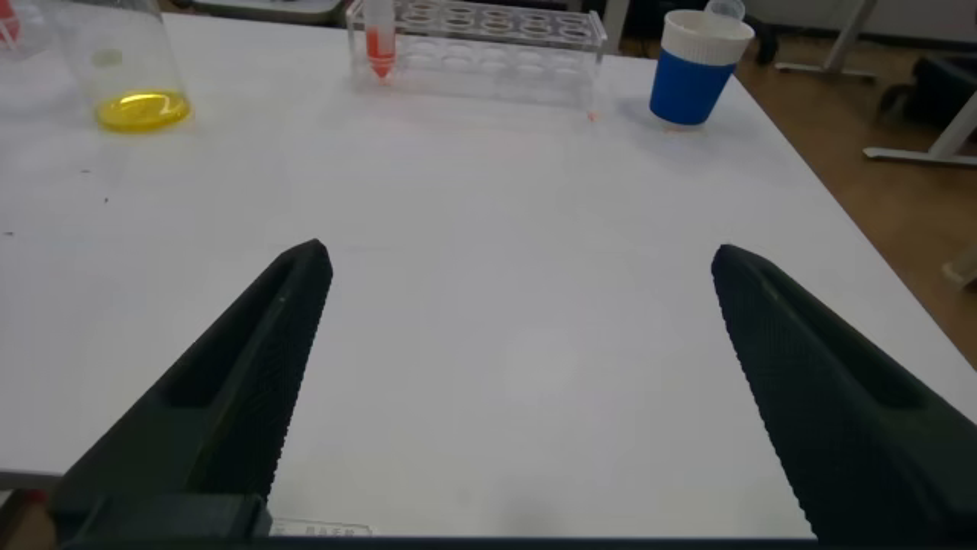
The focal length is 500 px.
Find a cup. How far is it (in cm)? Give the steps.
Pixel: (704, 46)
Edge pixels: (658, 60), (728, 77)
Span in the image = √((728 − 658)² + (77 − 60)²) = 72 px
Physical span ≈ 6.3 cm
Depth = focal length × physical span / span in the image = 500 × 6.3 / 72 = 43.8 cm
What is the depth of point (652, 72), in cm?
59.1
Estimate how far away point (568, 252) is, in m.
0.343
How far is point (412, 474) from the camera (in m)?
0.224
